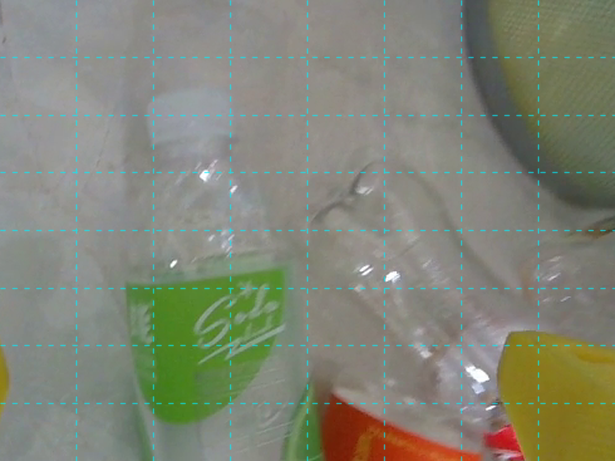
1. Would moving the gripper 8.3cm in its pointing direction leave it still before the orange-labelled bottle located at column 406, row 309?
yes
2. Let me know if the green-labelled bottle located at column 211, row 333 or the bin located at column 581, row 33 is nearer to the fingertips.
Between the green-labelled bottle located at column 211, row 333 and the bin located at column 581, row 33, the end effector is closest to the green-labelled bottle.
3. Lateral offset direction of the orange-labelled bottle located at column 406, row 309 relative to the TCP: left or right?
Relative to the end effector, the orange-labelled bottle located at column 406, row 309 falls on the right.
